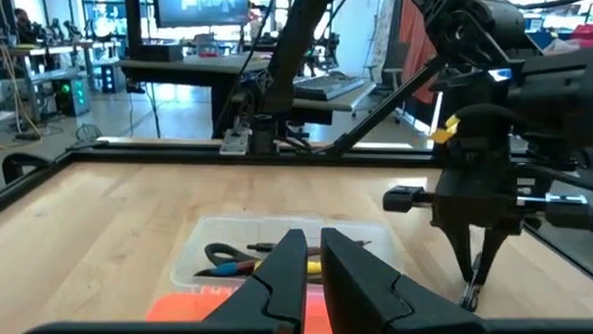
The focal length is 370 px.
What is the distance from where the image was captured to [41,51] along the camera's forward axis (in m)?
3.393

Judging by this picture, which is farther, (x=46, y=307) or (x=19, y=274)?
(x=19, y=274)

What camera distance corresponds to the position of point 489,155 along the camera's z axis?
0.334m

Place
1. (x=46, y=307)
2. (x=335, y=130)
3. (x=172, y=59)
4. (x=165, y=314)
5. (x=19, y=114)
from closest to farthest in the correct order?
(x=165, y=314) < (x=46, y=307) < (x=335, y=130) < (x=172, y=59) < (x=19, y=114)

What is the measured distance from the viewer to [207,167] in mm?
679

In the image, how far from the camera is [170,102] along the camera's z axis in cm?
371.8

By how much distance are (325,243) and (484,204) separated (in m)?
0.282

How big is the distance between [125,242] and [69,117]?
13.138 feet

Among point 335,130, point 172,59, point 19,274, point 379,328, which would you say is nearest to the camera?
point 379,328

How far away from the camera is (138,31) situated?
1.126 metres

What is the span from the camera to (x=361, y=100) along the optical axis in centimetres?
108.8

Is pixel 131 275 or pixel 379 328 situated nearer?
pixel 379 328

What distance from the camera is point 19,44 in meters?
3.309

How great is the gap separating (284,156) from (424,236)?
31.0 centimetres

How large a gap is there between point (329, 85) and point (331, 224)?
0.696m

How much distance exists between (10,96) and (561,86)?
441.6 cm

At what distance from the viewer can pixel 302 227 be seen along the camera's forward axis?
0.482 meters

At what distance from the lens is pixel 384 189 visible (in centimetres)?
62.6

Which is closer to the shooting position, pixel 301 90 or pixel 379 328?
pixel 379 328

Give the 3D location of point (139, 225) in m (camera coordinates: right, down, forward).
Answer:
(-0.204, 0.077, 0.464)

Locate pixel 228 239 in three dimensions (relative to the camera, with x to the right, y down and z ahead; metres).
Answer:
(-0.084, 0.088, 0.440)

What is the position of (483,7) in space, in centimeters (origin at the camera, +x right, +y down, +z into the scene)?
(17.8, -15.2, 36.2)

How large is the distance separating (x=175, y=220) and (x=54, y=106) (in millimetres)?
4102
